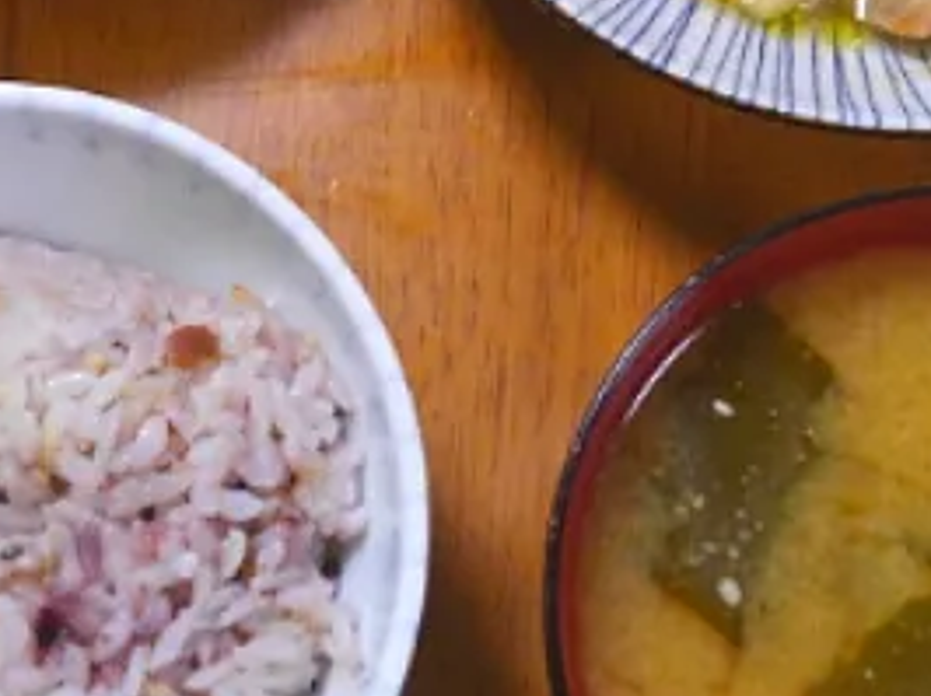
direct distance the spot at pixel 810,253–the black seaweed piece near 729,456: 27 mm
real distance the spot at pixel 684,505 to the spot at pixel 747,313: 25 mm
estimated depth of the spot at pixel 474,659: 420 mm
